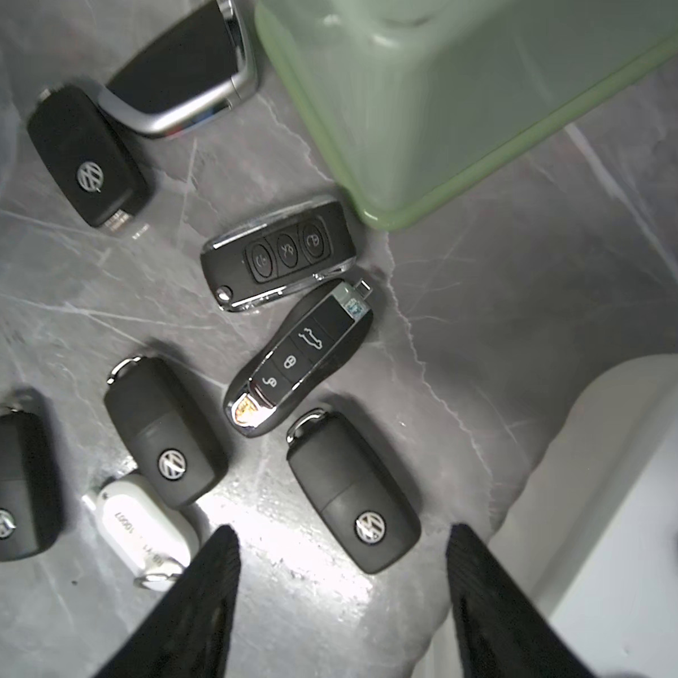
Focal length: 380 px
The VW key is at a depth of 162 millimeters.
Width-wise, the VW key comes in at 35 millimeters.
